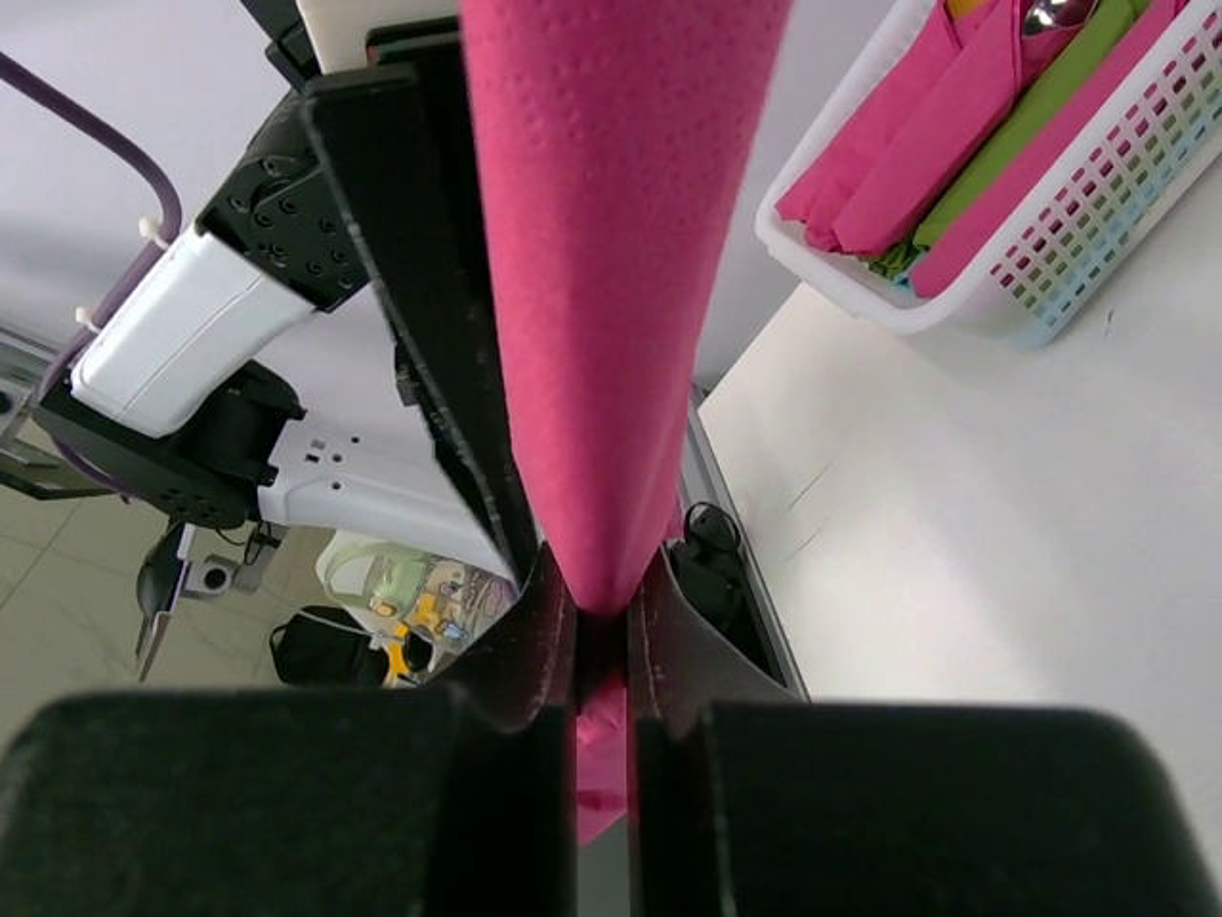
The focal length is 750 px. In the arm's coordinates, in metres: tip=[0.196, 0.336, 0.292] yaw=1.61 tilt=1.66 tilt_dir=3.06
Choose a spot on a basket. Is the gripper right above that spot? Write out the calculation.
Basket: at (1148, 144)
Spot straight below the gripper: right of the picture
Offset right in the picture ≈ 0.140 m (measured in the arm's xy plane; from this camera angle, the point appears left of the landing spot)
Offset up in the picture ≈ 0.260 m
Picture right, in the arm's axes = (cos(yaw), sin(yaw)) = (cos(1.61), sin(1.61)) = (-0.039, 0.999)
Picture up, in the arm's axes = (-sin(yaw), cos(yaw)) = (-0.999, -0.039)
Move = offset right × picture right + offset up × picture up = 0.140 × (-0.039, 0.999) + 0.260 × (-0.999, -0.039) = (-0.265, 0.130) m
New position = tip + move = (0.196, 0.336) + (-0.265, 0.130) = (-0.069, 0.466) m
Length of the move = √((-0.265)² + 0.130²) = 0.295 m
Lined up (within 0.02 m)? 0.295 ≥ 0.02, so no
